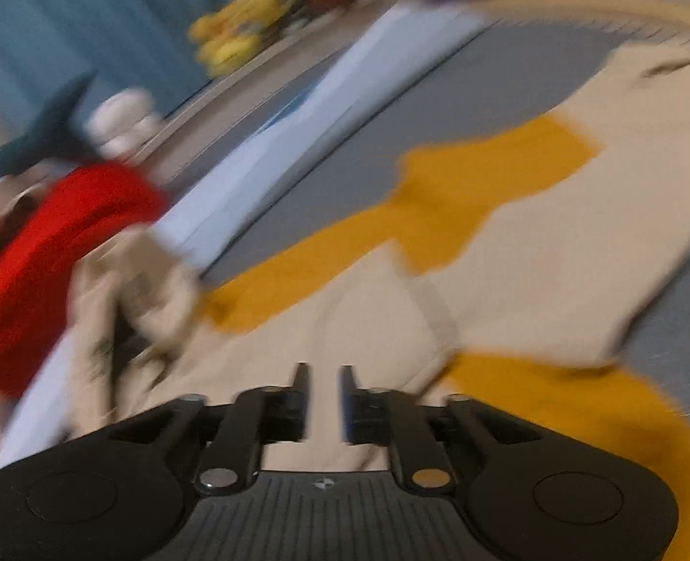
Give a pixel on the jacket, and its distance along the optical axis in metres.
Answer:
[546, 254], 0.199 metres

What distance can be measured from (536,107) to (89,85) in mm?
762

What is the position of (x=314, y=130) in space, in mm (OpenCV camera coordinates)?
(-47, -237, 534)

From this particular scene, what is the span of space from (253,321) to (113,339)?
19.5 centimetres

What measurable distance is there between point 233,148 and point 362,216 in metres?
0.56

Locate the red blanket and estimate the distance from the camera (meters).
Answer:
(49,259), 0.453 meters

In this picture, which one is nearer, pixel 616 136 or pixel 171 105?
pixel 616 136

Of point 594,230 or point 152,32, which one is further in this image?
point 152,32

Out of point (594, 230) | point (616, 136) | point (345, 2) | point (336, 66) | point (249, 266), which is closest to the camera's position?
point (594, 230)

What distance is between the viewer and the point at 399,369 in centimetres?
22.4

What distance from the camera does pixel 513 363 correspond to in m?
0.18

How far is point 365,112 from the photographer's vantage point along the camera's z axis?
52.4 cm

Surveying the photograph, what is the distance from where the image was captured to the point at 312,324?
283 millimetres

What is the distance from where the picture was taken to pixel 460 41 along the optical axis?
558 millimetres

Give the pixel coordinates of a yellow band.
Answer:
(488, 182)

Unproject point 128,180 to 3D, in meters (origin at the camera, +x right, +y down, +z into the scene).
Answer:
(-0.431, -0.206, 0.610)

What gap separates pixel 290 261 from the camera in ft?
1.21

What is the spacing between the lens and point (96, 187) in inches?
21.67

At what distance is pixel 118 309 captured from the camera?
0.38m

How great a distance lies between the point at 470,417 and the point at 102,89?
1.82 metres
